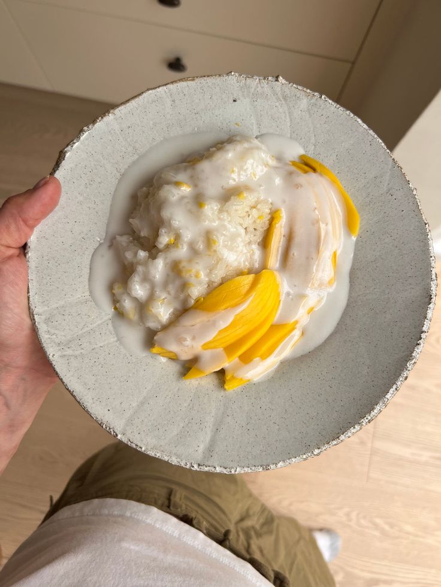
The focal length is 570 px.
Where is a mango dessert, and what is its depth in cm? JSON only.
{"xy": [238, 257], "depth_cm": 35.6}
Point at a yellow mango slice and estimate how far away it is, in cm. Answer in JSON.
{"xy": [245, 323], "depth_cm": 34.5}
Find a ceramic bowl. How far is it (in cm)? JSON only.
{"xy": [299, 382], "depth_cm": 35.4}
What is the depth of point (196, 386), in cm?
35.2
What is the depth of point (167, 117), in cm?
37.5
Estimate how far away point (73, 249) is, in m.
0.354
